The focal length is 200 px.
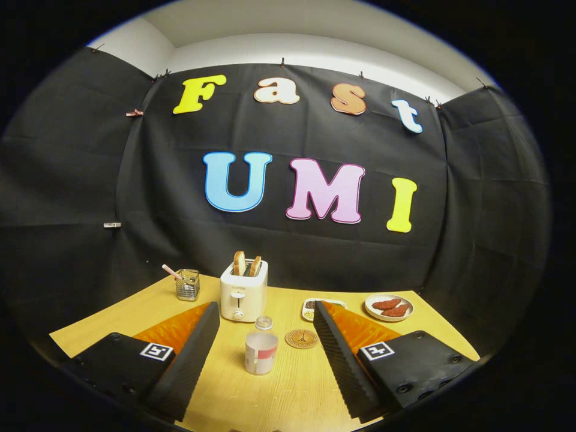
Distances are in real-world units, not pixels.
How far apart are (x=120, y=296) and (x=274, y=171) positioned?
1.147 metres

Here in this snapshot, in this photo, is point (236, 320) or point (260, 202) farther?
point (260, 202)

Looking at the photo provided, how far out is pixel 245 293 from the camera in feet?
1.465

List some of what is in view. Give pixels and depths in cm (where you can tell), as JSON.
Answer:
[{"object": "round brown coaster", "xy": [301, 339], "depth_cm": 40.9}, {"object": "wire basket", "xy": [188, 285]}, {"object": "pale cup", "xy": [261, 354], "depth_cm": 24.9}, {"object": "small clear bottle", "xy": [263, 323]}, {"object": "small dish", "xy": [308, 306], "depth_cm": 58.3}, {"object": "white toaster", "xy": [243, 291], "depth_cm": 44.6}]

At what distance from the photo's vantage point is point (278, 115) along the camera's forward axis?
2.724 feet

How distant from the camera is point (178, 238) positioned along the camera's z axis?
79.1 cm

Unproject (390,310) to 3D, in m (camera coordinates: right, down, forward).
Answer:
(0.367, 0.368, 0.543)

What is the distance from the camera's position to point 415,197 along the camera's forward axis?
0.882 m

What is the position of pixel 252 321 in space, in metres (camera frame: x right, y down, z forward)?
(-0.090, 0.331, 0.462)

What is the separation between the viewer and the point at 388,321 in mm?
495

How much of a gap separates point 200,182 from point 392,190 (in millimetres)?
907

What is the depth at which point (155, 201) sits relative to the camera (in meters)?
0.779

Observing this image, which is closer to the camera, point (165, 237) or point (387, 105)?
point (165, 237)

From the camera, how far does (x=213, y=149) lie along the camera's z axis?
81.0 centimetres

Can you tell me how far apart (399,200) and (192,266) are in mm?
1061

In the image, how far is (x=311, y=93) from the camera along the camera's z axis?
84.1 centimetres

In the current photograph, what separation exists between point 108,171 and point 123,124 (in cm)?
33.4

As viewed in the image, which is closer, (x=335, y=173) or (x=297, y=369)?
(x=297, y=369)
